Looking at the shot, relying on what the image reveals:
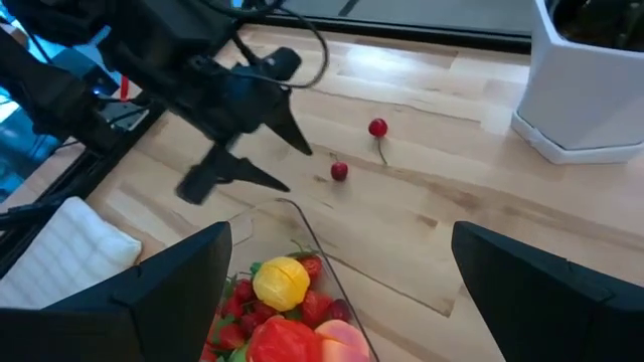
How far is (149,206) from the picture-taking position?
0.494 metres

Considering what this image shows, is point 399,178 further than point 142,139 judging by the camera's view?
No

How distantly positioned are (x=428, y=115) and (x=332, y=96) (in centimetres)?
15.0

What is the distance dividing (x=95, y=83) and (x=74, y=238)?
5.365 feet

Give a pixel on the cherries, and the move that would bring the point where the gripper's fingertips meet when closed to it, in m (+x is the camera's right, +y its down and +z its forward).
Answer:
[338,172], offset (0.011, -0.026, 0.295)

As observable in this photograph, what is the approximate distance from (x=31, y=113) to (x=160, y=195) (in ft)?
0.684

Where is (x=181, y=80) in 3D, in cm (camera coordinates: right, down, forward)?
(-11.9, -8.4, 28.0)

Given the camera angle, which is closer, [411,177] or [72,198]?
[411,177]

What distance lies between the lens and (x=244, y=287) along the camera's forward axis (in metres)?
0.332

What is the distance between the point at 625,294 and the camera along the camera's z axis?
0.061m

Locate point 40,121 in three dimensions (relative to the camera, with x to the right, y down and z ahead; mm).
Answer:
(-410, -84, 475)

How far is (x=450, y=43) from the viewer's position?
1.596 feet

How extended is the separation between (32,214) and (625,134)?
74.0cm

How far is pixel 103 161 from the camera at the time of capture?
1.827 ft

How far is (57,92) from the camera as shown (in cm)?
45.8

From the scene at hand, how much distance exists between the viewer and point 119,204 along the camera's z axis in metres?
0.516

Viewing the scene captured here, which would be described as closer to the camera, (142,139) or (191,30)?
(191,30)

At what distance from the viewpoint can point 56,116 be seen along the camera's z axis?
0.462m
